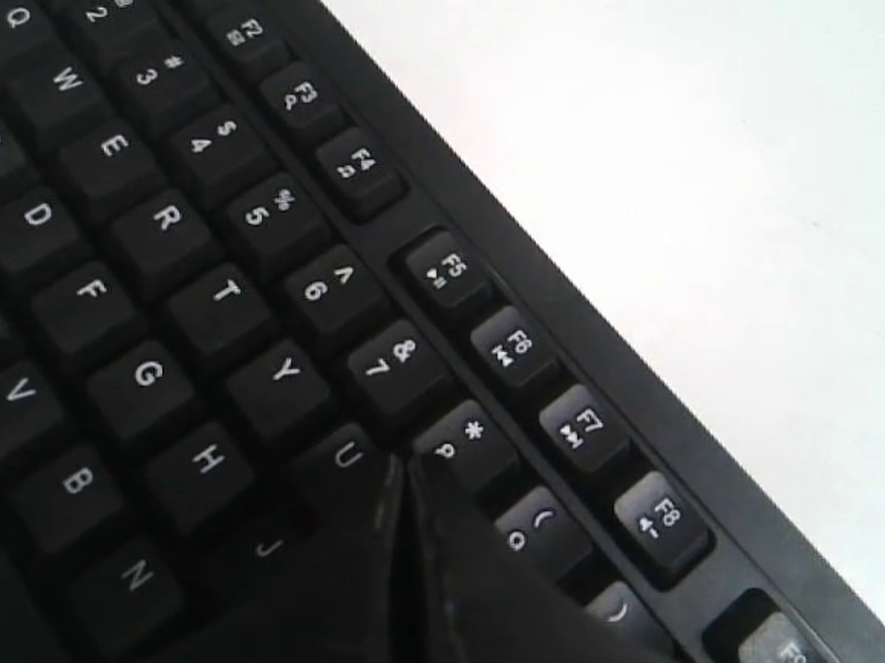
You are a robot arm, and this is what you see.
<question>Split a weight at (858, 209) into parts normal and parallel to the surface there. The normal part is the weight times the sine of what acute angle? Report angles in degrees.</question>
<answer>90°.</answer>
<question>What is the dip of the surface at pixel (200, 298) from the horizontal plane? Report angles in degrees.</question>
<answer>3°.</answer>
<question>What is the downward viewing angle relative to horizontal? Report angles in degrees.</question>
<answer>67°.</answer>
